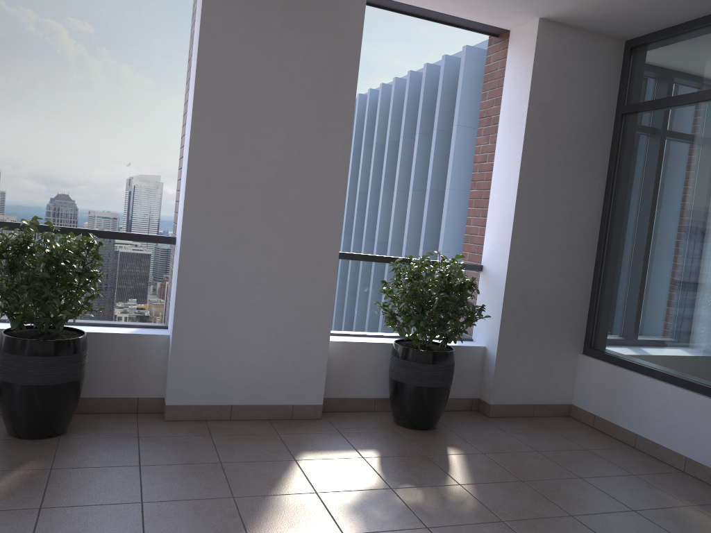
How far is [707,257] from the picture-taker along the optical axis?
3.87m

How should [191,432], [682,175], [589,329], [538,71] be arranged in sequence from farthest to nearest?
1. [589,329]
2. [538,71]
3. [682,175]
4. [191,432]

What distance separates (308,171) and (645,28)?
8.55ft

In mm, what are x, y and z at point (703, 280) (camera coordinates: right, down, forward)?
(2196, 86, 3891)

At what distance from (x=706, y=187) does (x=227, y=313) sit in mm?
3128

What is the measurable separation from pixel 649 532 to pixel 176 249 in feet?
10.0

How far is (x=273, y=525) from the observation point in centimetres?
263

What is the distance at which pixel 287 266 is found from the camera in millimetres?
3900

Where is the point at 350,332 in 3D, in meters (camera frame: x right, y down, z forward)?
(-0.04, 0.48, 4.47)

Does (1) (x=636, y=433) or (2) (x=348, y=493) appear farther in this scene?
(1) (x=636, y=433)

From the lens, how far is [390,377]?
414 cm

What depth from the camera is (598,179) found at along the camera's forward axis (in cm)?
468

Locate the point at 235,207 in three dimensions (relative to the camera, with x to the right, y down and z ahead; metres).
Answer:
(-0.73, -0.36, 3.75)

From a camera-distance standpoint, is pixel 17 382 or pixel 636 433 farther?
pixel 636 433

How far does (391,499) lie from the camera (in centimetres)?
300

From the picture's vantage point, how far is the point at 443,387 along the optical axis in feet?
13.2

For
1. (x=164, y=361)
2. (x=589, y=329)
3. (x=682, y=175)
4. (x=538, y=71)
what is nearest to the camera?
(x=164, y=361)

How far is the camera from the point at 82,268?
11.0ft

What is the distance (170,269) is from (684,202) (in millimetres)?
3401

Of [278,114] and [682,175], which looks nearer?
[278,114]

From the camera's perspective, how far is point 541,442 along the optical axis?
13.5ft

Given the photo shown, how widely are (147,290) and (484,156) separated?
2735mm

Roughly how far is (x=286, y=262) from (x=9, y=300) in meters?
1.55
